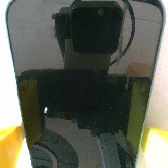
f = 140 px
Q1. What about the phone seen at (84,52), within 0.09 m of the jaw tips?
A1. Yes

